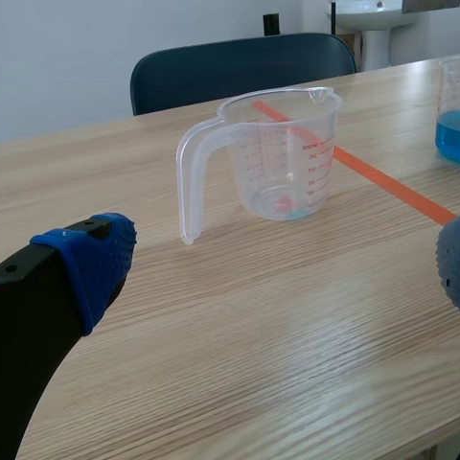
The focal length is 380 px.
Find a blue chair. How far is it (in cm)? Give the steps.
Position in the image: (239, 67)
Endpoints: (130, 86), (346, 45)
Size in pixels = √((346 - 130)² + (86 - 45)²) = 220 px
Actual size ≈ 41.6 cm
Distance from the camera = focal length × actual size / size in pixels = 380 × 41.6 / 220 = 71.9 cm
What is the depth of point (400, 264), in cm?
25.2
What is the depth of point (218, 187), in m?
0.371
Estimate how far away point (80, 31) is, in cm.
135.3
